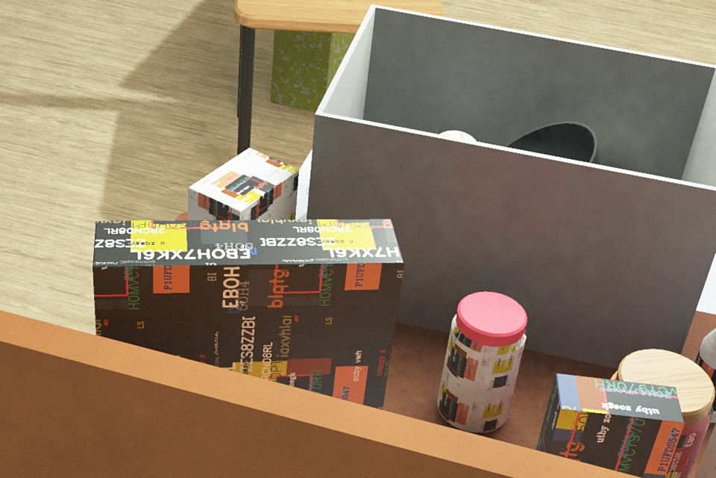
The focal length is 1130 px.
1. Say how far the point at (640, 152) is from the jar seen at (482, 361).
My estimate is 414 millimetres.
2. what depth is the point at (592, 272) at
Around 1063 millimetres.
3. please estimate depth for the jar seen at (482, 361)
Depth: 972 millimetres.
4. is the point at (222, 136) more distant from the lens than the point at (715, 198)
yes
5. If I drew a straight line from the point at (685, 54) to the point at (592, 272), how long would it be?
That's roughly 2541 millimetres.
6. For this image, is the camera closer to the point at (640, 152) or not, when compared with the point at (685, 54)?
yes
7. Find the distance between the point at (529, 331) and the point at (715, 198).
My estimate is 229 millimetres.
